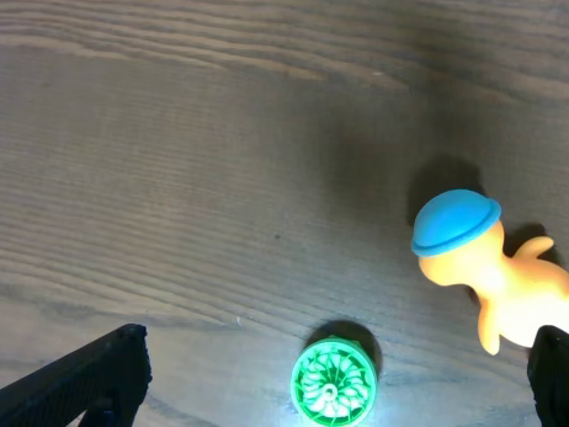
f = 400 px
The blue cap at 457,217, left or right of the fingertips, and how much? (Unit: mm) 67 millimeters to the right
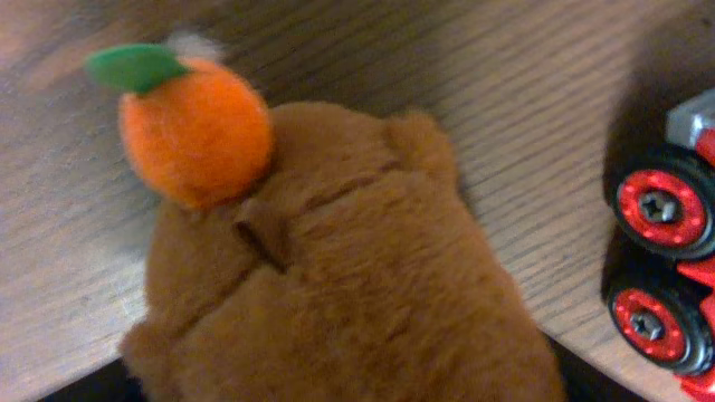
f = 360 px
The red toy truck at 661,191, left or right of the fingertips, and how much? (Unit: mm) 87 millimeters to the right
